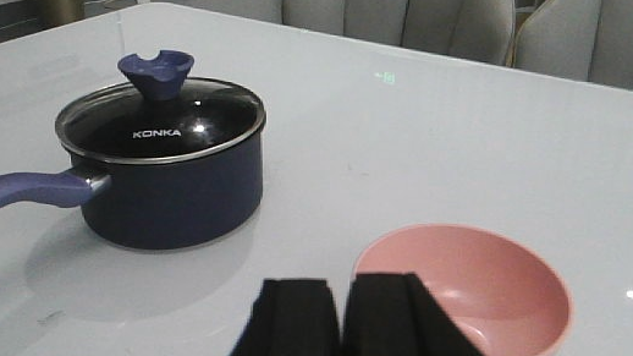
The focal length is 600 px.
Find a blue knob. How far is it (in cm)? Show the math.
Position in the image: (157, 77)
Opposite edges: (125, 75), (187, 75)
Apparent size = 187 - 125 = 62 px
Physical size: about 4.9 cm
Distance = focal length * physical size / apparent size = 600 * 4.9 / 62 = 47.4 cm
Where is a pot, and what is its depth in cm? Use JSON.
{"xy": [163, 144], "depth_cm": 46.5}
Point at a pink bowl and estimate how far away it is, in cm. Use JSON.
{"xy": [502, 295], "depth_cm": 42.1}
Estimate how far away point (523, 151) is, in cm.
66.8
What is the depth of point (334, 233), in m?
0.523
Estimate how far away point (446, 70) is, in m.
0.894
